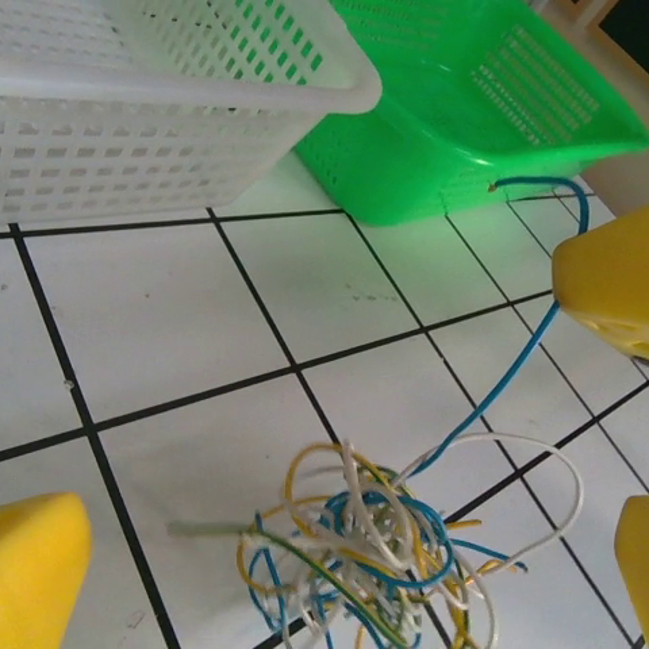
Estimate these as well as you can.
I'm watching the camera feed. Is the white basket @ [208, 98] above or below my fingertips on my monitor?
above
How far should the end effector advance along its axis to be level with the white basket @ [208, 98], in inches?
5.2 inches
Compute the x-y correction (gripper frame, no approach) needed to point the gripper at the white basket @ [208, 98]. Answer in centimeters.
4.9 centimeters left / 6.2 centimeters up
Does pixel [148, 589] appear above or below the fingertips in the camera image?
below
